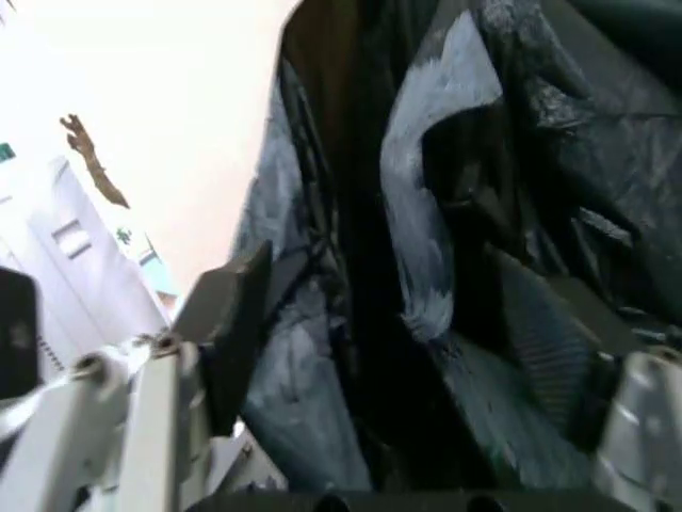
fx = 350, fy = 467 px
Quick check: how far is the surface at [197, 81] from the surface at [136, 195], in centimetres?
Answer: 26.7 centimetres or so.
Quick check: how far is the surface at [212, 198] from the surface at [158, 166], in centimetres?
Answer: 11.0 centimetres or so.
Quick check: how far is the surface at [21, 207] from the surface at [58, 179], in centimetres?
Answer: 10.8 centimetres or so.
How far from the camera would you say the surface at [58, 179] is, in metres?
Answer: I'd say 1.054 metres.
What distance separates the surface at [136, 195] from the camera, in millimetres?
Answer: It's 568 millimetres away.
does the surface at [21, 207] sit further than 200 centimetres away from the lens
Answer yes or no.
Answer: No
